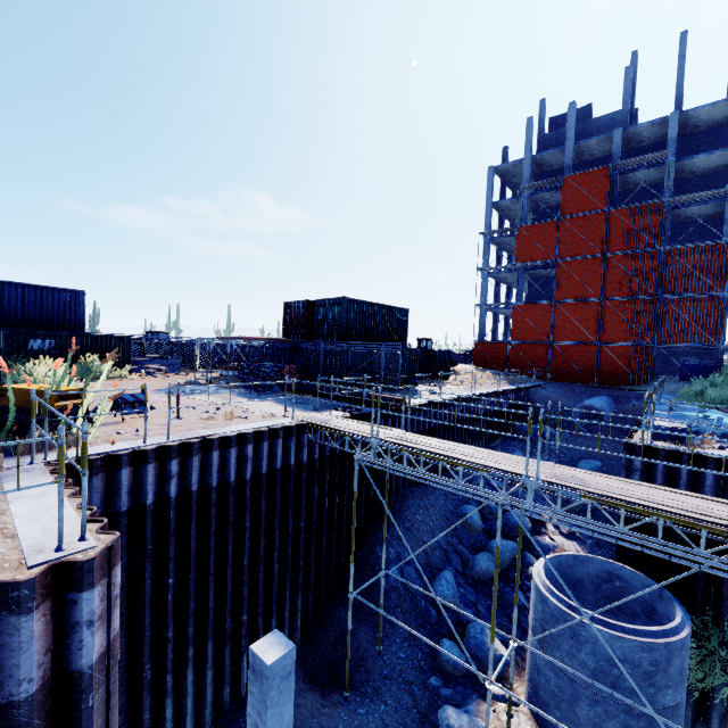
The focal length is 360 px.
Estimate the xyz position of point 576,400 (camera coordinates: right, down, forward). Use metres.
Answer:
(17.35, 3.02, 29.77)

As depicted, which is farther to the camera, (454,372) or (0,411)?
(454,372)

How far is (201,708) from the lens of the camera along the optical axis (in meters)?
9.51

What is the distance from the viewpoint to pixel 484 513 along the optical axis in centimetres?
1780

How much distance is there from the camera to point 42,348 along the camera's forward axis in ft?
65.3

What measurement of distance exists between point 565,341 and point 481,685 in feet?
102

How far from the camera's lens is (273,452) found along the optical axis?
424 inches

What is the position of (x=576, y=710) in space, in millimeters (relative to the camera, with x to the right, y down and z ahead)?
(4981, 8133, 8547)

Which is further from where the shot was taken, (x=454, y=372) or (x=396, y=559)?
(x=454, y=372)

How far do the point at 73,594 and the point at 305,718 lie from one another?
9451 mm

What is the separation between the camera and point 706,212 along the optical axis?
1244 inches

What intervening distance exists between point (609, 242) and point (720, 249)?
7.44 metres

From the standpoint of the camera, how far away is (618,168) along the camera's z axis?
33750 mm

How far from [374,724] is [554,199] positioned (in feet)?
149

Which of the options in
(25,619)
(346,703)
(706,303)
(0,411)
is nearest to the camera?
(25,619)

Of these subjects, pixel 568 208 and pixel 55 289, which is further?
pixel 568 208

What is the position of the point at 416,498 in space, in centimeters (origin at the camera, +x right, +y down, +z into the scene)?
(237, 603, 1630)

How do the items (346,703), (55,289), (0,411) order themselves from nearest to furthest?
(0,411)
(346,703)
(55,289)

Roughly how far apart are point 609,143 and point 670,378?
23356 millimetres

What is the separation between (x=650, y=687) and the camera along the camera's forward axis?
313 inches

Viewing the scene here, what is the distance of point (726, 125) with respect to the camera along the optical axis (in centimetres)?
3206

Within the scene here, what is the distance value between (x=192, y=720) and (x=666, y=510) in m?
12.0

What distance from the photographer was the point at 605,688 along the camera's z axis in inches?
300
